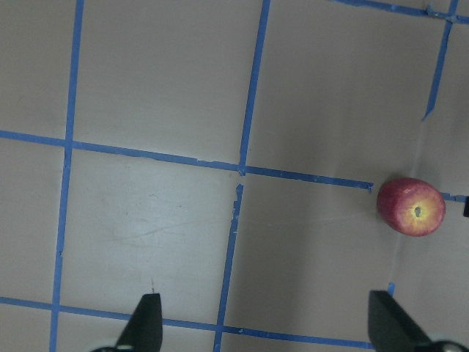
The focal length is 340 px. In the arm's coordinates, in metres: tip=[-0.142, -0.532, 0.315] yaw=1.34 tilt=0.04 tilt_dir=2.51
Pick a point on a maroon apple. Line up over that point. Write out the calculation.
Maroon apple: at (411, 207)
Going straight down, the gripper lands at: (243, 201)
Error right in the picture: about 0.204 m
Error up in the picture: about -0.001 m
Picture right, in the arm's axes = (cos(yaw), sin(yaw)) = (cos(1.34), sin(1.34)) = (0.229, 0.973)
Picture up, in the arm's axes = (-sin(yaw), cos(yaw)) = (-0.973, 0.229)
Move = error right * picture right + error up * picture up = 0.204 * (0.229, 0.973) + (-0.001) * (-0.973, 0.229) = (0.048, 0.198) m
Target = tip + move = (-0.142, -0.532) + (0.048, 0.198) = (-0.094, -0.334) m
Distance to move = sqrt(0.048^2 + 0.198^2) = 0.204 m
Already lined up (within 0.02 m)? 0.204 >= 0.02, so no
